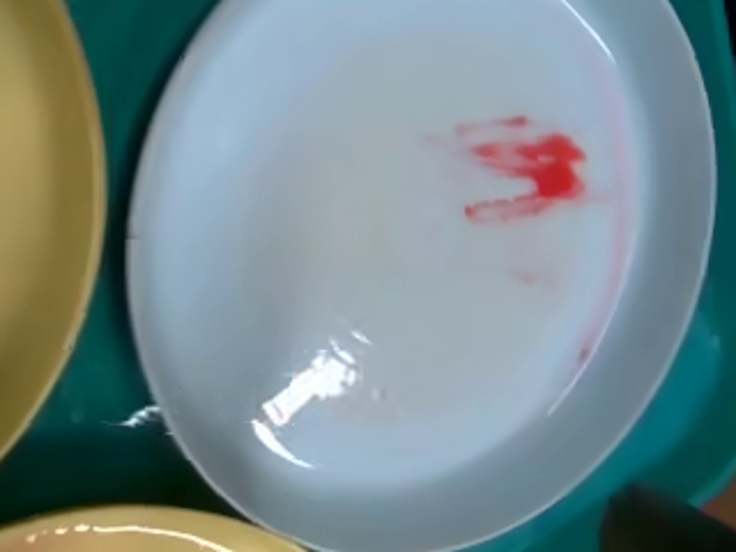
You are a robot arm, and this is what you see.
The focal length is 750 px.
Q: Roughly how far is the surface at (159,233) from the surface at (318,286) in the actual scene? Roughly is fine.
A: 0.05 m.
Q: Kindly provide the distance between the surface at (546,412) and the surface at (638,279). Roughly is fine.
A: 0.05 m.
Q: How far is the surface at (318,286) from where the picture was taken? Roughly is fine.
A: 0.21 m.
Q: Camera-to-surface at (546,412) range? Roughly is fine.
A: 0.26 m.
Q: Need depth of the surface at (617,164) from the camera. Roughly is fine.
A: 0.26 m.
